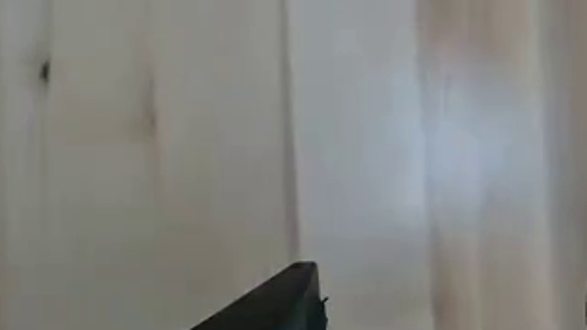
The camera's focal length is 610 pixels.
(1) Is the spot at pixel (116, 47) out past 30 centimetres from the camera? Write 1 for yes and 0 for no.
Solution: 0
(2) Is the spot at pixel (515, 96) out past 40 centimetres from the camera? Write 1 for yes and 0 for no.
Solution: 0
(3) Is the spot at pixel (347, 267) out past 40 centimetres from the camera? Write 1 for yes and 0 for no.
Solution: 0
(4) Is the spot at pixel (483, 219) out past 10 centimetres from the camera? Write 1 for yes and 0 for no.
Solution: 1
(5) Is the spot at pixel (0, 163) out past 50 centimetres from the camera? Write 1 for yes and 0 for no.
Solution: 0
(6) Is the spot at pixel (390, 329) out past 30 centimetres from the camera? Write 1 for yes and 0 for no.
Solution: 0
